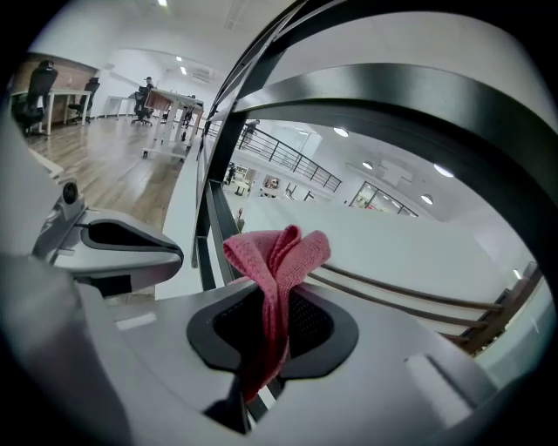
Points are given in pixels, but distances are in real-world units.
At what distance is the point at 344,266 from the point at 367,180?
6611mm

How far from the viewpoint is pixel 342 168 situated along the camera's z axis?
260.10 inches

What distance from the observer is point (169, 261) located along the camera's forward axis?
0.635 ft

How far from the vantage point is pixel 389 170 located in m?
4.115

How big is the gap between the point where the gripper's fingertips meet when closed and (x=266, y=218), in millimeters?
2511

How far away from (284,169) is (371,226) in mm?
4211

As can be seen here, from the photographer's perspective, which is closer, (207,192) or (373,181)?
(207,192)

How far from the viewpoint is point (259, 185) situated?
491.4 cm

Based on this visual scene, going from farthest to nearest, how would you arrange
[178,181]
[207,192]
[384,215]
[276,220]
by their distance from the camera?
[276,220], [384,215], [178,181], [207,192]

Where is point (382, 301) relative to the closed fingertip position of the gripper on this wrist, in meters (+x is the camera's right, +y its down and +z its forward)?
(0.983, 0.745, 0.815)

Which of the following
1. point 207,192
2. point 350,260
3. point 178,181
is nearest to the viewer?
point 207,192

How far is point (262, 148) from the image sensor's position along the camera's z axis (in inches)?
180.51

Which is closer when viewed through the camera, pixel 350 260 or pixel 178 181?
pixel 178 181

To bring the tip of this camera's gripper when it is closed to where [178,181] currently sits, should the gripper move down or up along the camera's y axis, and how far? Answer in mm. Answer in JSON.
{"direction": "up", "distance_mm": 313}

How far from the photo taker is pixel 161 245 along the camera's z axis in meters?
0.200

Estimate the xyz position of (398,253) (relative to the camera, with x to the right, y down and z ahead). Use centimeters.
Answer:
(108.9, 33.3, 92.4)

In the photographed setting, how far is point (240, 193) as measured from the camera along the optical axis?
25.370 ft

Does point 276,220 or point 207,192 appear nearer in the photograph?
point 207,192

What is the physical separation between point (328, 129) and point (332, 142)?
2.477 ft

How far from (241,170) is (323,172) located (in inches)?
192.08

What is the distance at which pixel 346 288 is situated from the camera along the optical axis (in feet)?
4.017

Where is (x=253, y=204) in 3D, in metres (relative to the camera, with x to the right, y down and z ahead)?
(-0.610, -0.315, 3.138)

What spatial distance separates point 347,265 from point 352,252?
6.08 inches

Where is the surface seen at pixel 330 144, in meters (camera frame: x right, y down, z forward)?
(2.247, -3.196, 5.111)

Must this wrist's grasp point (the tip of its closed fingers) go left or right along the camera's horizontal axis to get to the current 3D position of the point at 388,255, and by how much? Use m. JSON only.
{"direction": "right", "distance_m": 1.030}

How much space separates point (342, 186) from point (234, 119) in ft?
26.067

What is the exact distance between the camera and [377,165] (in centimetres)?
470.8
